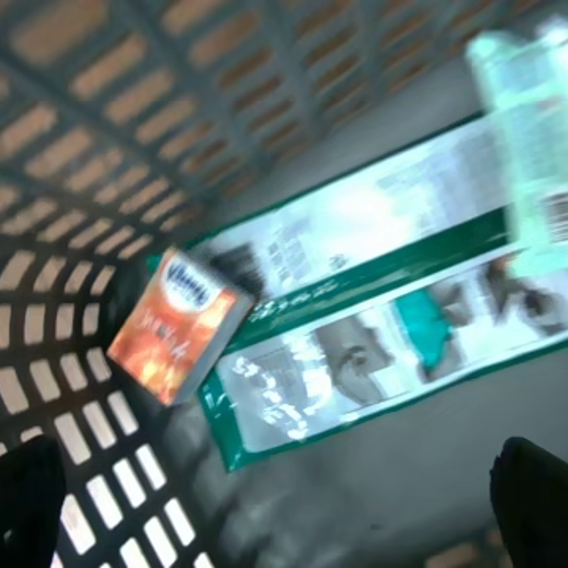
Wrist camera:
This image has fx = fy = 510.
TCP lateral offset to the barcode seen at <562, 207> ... 0.139 meters to the right.
